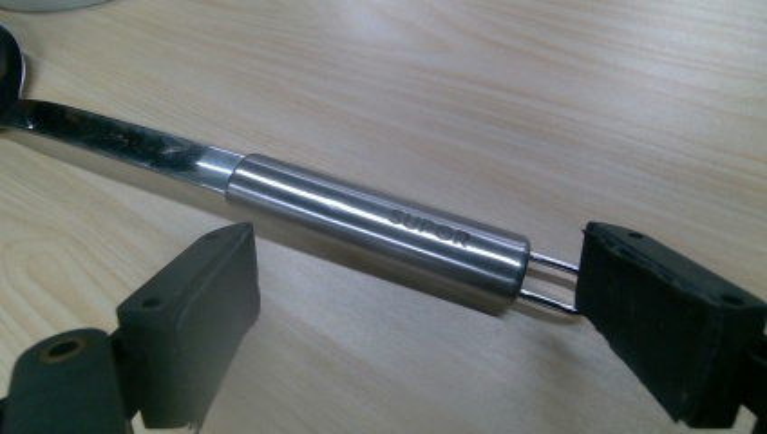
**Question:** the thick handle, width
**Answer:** 0.026m

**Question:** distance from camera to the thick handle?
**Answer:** 0.120m

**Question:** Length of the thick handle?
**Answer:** 0.104m

